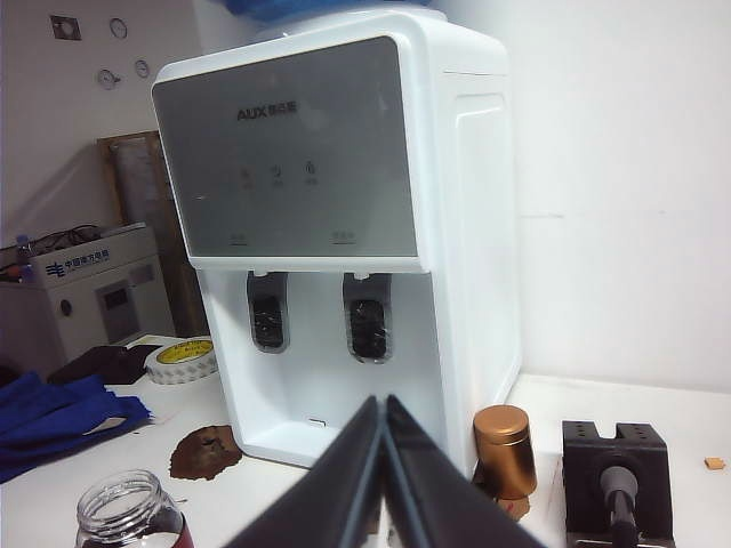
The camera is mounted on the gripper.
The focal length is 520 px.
Question: To list the dispenser after the bottle near (126, 510) when naming things across the image from one edge to the other, which edge, left or right, do you begin at?
A) left
B) right
Answer: A)

Question: Would the claim 'the bottle near (126, 510) sits to the left of the dispenser from the camera's view' be accurate?
A) no
B) yes
Answer: B)

Question: Trimming the picture strip by strip from its bottom, does the bottle near (126, 510) survive longer than the dispenser?
A) no
B) yes
Answer: A)

